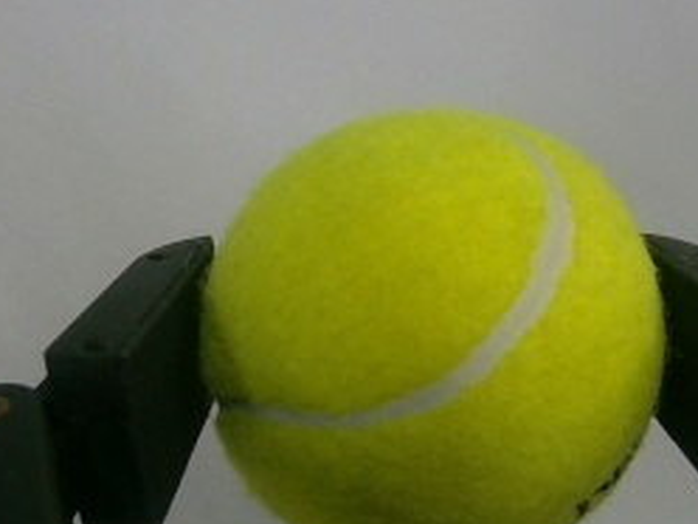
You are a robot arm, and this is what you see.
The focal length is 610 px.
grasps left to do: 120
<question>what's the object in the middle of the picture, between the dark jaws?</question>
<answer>a tennis ball</answer>
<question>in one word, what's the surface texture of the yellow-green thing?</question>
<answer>fuzzy</answer>
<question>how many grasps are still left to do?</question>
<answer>there are 120 grasps left to do.</answer>
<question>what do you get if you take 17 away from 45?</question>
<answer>45 minus 17 is 28.</answer>
<question>Guess how far the ball at (432, 342) is from the lens.</question>
<answer>Around 0.066 metres.</answer>
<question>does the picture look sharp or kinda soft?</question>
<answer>a bit soft and grainy</answer>
<question>Hey, which is nearer the camera, pixel (578, 77) or pixel (479, 291)?</question>
<answer>Pixel (479, 291).</answer>
